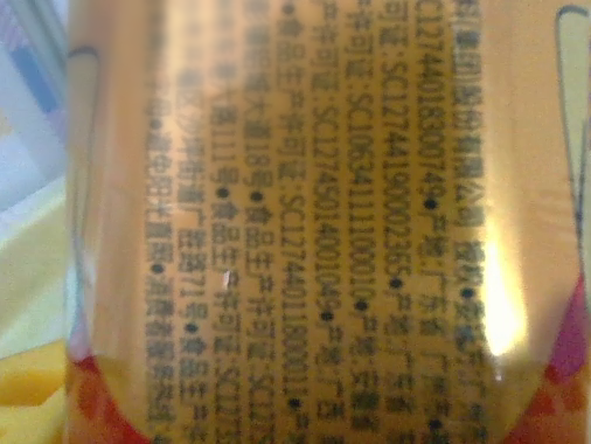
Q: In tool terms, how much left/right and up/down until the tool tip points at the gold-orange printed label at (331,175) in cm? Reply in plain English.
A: The offset is 0.1 cm right and 4.7 cm up.
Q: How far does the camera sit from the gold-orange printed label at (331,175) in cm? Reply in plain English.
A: It's 5.5 cm away.
